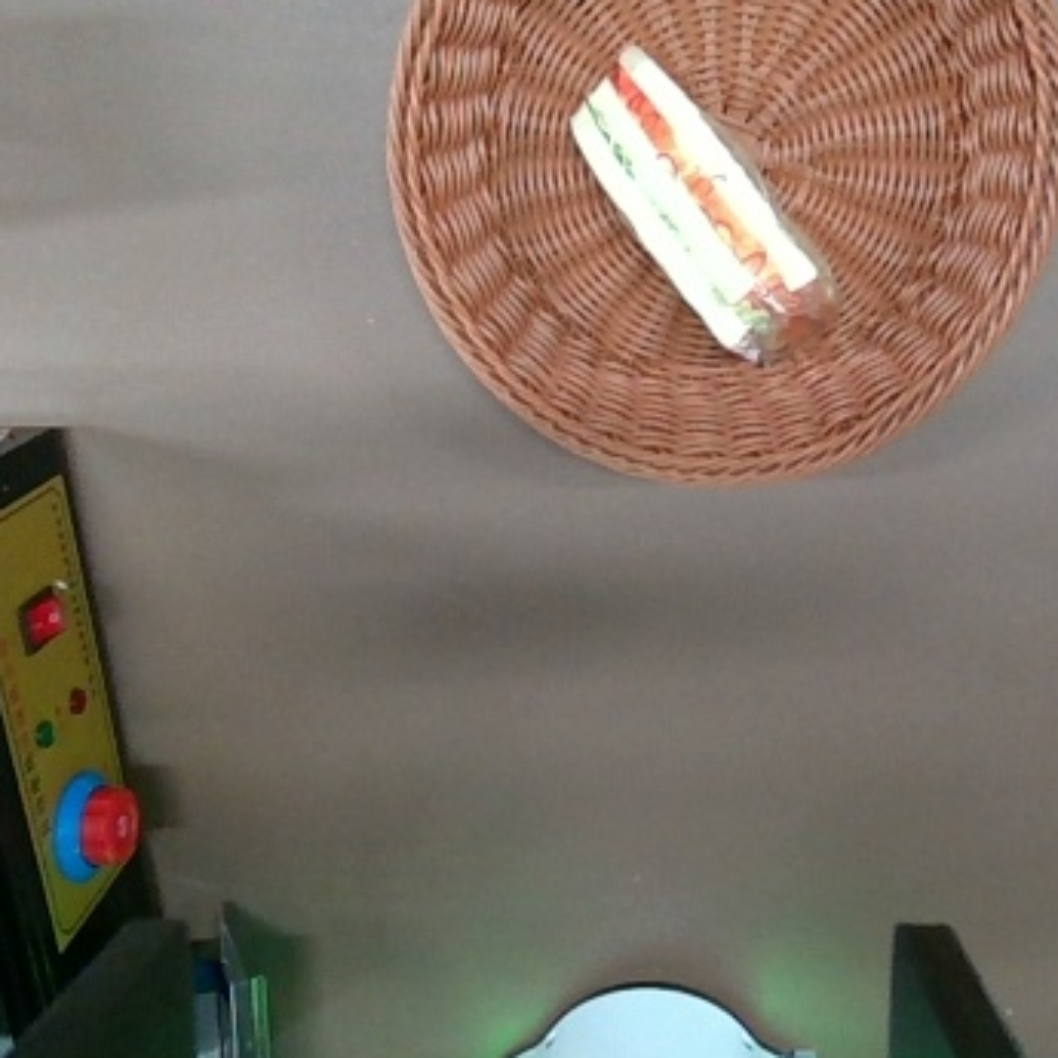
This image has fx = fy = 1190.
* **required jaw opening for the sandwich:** 5 cm.
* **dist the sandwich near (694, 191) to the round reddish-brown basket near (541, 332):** 12 cm.
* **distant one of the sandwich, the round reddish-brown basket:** The round reddish-brown basket.
